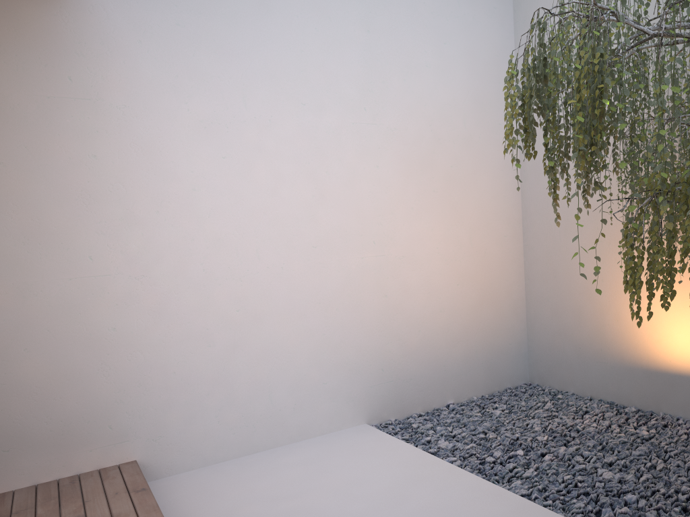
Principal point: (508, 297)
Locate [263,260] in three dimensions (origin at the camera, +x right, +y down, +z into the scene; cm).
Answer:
(-144, -21, 337)

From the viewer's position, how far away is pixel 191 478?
307cm

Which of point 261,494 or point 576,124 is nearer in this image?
point 576,124

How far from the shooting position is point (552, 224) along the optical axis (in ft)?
14.3

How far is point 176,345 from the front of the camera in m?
3.11

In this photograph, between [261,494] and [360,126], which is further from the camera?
[360,126]

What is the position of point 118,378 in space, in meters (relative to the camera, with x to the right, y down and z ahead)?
(-2.00, 0.43, 2.95)

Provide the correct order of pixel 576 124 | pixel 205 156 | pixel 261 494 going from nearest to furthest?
1. pixel 576 124
2. pixel 261 494
3. pixel 205 156

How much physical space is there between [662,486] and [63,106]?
11.3 feet

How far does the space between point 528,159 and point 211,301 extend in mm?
2024

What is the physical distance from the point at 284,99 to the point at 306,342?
149cm

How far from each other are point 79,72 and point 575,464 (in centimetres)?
320

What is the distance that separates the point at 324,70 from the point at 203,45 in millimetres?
685

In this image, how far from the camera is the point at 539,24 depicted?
6.81 ft

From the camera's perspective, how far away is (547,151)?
2267 millimetres

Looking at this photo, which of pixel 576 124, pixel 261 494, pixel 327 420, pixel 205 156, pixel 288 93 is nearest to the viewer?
pixel 576 124

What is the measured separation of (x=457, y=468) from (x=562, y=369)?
166 centimetres

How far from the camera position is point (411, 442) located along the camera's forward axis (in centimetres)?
351

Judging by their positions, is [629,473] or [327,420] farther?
[327,420]

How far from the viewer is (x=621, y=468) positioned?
2911 mm

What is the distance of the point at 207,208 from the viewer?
3.17 metres

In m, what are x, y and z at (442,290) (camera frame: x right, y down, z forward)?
(-0.46, -0.05, 4.18)

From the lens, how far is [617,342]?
13.0ft
